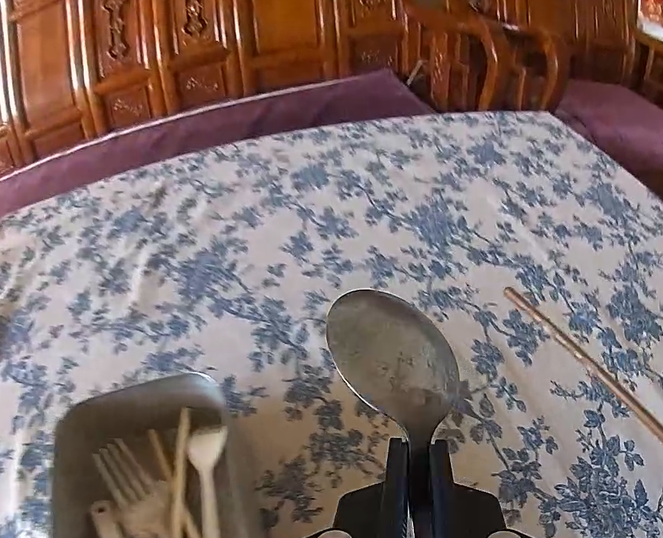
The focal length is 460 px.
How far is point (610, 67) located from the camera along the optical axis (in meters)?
1.248

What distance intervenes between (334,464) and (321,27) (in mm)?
1191

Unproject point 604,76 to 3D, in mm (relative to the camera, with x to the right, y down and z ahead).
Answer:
(879, -705, 1264)

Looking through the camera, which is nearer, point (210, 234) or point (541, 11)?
point (210, 234)

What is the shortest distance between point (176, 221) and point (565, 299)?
1.369 feet

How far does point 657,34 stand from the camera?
3.905ft

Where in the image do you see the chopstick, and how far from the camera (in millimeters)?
[590, 366], 298 millimeters

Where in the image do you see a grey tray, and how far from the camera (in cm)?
(74, 444), 25.1 cm

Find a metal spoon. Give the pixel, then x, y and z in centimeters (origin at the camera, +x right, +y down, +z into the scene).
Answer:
(393, 355), at (1.9, 2.7, 14.1)

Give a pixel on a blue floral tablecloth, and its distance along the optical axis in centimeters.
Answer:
[271, 221], 48.2 centimeters

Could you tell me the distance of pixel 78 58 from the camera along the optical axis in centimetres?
106.4

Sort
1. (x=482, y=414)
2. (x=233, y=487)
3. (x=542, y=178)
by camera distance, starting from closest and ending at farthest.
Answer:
1. (x=233, y=487)
2. (x=482, y=414)
3. (x=542, y=178)

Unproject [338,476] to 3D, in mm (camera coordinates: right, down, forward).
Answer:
(1, 127, 261)

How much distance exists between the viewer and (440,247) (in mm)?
424

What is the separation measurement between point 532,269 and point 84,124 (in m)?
1.264

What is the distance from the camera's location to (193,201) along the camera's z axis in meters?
0.539

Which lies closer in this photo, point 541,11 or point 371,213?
point 371,213

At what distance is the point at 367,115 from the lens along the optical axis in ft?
3.219

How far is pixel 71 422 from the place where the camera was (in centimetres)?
25.2

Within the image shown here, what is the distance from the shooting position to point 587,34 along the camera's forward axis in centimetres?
120.3

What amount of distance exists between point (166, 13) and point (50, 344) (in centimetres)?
105.4
